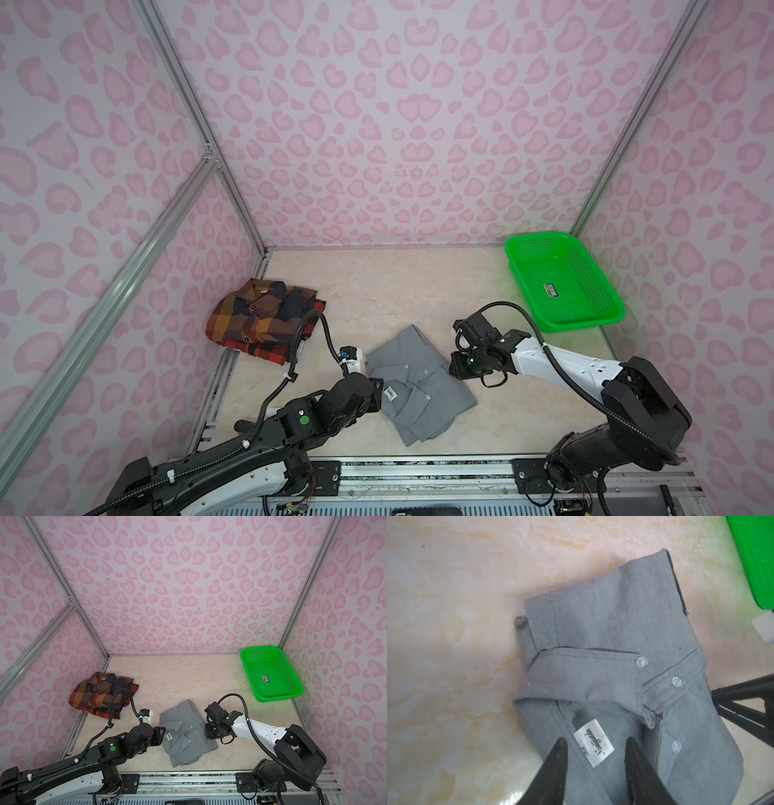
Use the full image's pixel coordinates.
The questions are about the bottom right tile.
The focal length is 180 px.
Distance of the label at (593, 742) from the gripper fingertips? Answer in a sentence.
Right now, the label at (593, 742) is 7.4 cm from the gripper tips.
